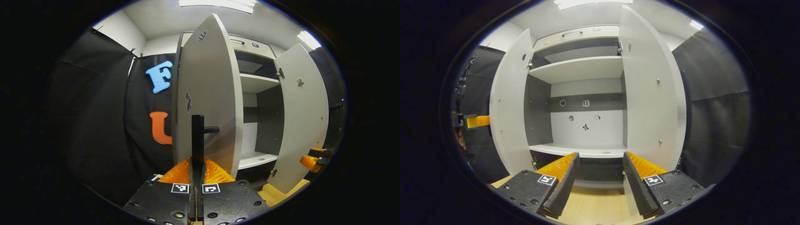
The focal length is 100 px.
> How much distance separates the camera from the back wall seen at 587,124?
It's roughly 62.1cm from the lens.
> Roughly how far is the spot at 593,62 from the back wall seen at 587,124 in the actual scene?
Around 41.3cm.
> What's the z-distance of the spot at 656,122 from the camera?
The depth is 13.7cm.
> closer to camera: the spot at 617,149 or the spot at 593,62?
The spot at 593,62 is in front.
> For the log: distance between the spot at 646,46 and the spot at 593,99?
Approximately 50.4cm.
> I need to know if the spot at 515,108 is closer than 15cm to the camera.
no
